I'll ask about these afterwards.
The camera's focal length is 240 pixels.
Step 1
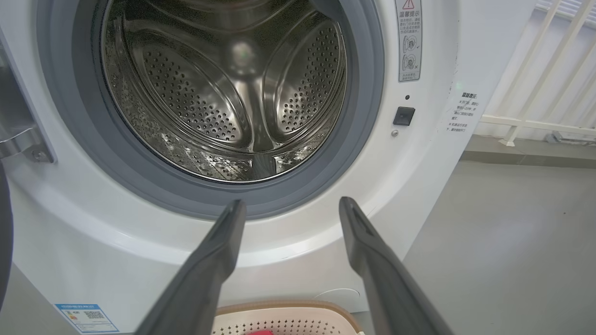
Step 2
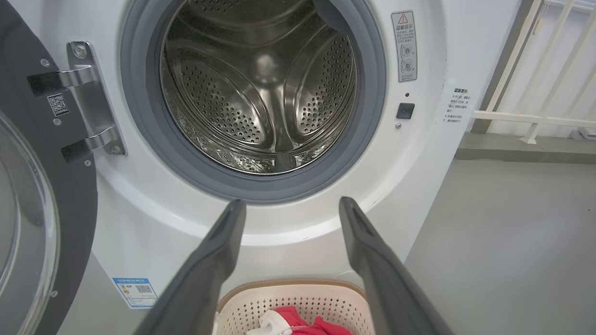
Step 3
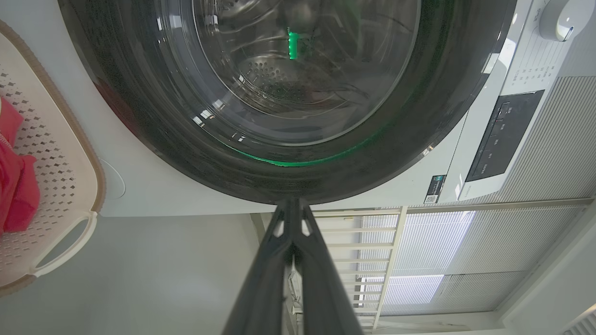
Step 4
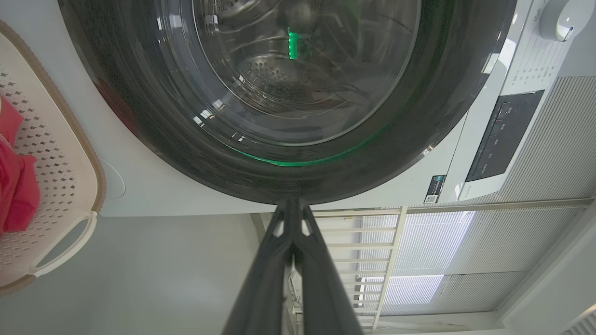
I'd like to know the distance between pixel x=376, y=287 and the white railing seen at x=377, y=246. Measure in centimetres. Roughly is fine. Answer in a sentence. The real-world distance between pixel x=376, y=287 and the white railing seen at x=377, y=246 is approximately 62 cm.
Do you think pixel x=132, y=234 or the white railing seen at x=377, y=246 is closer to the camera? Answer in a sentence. Measured from the camera, the closer of pixel x=132, y=234 and the white railing seen at x=377, y=246 is pixel x=132, y=234.
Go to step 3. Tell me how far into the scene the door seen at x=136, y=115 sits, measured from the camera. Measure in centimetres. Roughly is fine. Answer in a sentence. From the lens, the door seen at x=136, y=115 is about 32 cm away.
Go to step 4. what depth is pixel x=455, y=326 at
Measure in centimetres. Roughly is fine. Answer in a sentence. The z-distance from the camera to pixel x=455, y=326 is 233 cm.
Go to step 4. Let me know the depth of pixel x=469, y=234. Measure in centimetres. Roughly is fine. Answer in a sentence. By my estimate, pixel x=469, y=234 is 176 cm from the camera.
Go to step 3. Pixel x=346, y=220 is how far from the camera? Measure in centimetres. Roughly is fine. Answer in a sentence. From where the picture was taken, pixel x=346, y=220 is about 182 cm away.
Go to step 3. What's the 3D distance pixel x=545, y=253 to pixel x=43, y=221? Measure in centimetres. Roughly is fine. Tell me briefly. Straight-line distance, pixel x=545, y=253 to pixel x=43, y=221: 293 cm.
